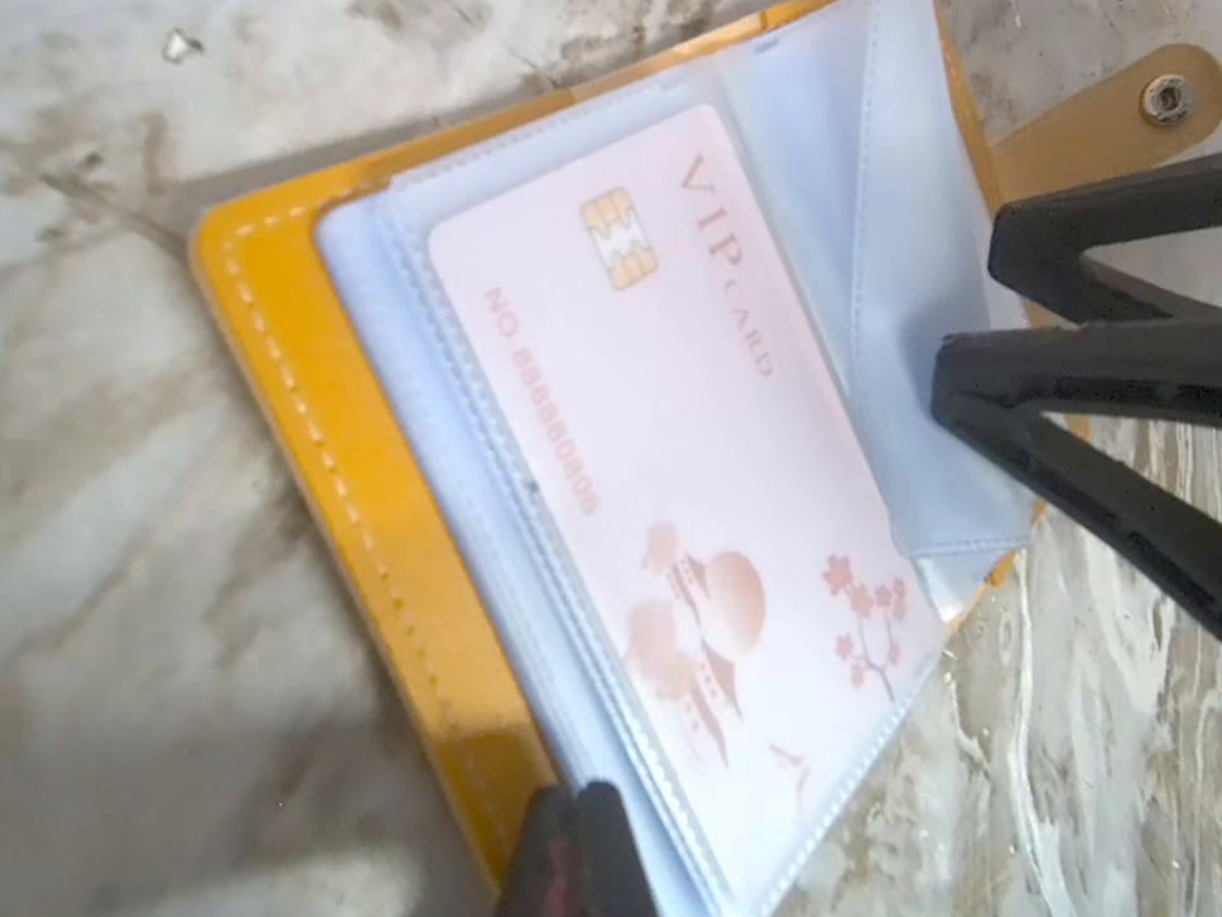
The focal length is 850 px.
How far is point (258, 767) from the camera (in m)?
0.085
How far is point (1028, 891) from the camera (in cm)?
15.3
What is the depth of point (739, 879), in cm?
10.4
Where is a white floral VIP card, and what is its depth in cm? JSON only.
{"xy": [616, 278], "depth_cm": 10.8}
